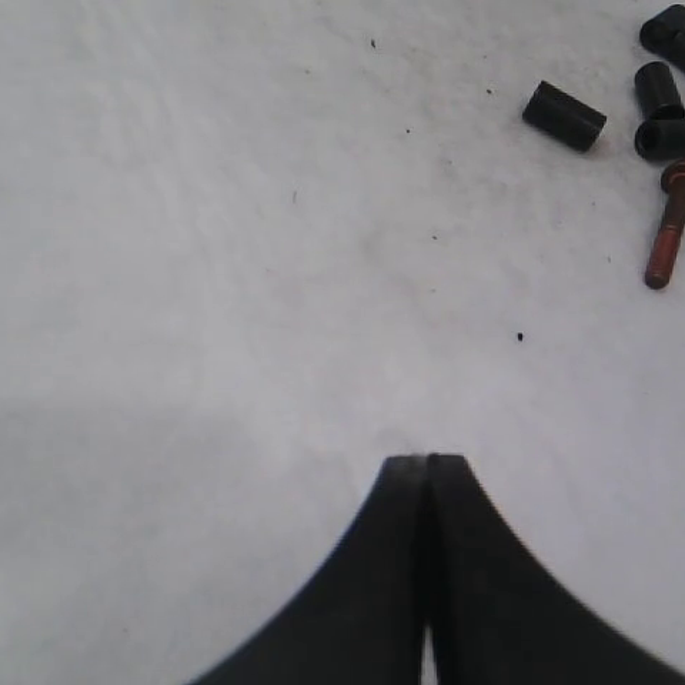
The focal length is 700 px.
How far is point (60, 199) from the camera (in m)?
0.210
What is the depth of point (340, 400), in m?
0.201
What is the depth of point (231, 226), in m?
0.225
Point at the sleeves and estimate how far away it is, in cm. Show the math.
Position in the image: (564, 116)
Opposite edges: (531, 99), (596, 137)
Size in pixels = √((596 − 531)² + (137 − 99)²) = 75 px
Actual size ≈ 3.3 cm
Depth = focal length × actual size ÷ size in pixels = 700 × 3.3 ÷ 75 = 30.8 cm
